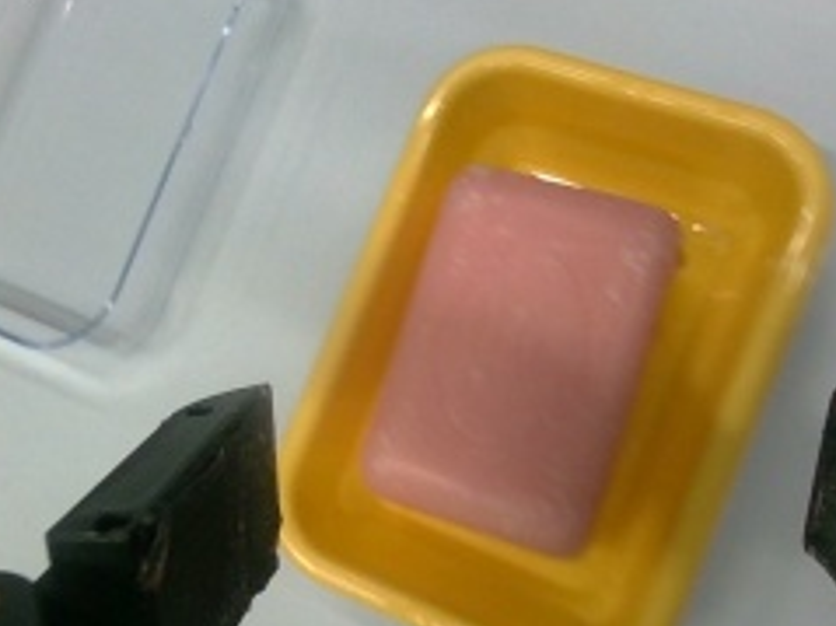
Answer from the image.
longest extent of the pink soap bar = 7.4 cm
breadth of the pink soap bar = 5.2 cm
